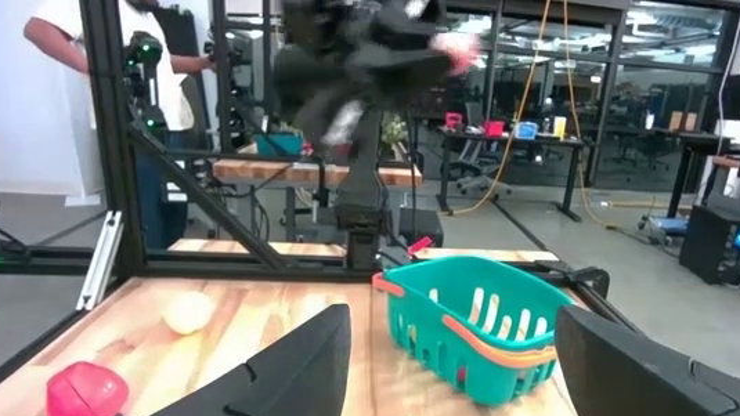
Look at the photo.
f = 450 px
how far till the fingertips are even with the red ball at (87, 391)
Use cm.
21.6

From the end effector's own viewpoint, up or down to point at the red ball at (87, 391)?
down

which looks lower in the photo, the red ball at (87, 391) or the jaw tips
the red ball at (87, 391)

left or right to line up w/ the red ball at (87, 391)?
left

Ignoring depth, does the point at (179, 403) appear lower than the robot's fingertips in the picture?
yes

